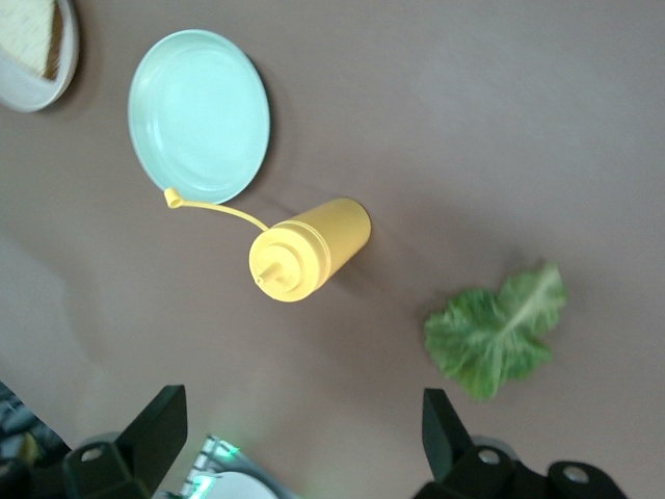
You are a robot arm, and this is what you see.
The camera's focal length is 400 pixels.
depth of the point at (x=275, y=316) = 0.532 meters
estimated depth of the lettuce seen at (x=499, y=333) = 0.419 meters
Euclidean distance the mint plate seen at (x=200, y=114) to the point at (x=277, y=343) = 0.309 meters
